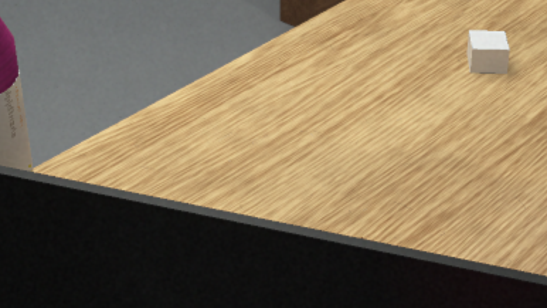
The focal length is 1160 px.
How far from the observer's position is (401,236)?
564 millimetres

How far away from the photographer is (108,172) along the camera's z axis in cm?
61.4

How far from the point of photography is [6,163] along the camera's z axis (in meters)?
0.520

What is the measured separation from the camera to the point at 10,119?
0.514 m

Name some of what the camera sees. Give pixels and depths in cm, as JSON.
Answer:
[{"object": "block", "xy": [488, 51], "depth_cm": 69.0}]
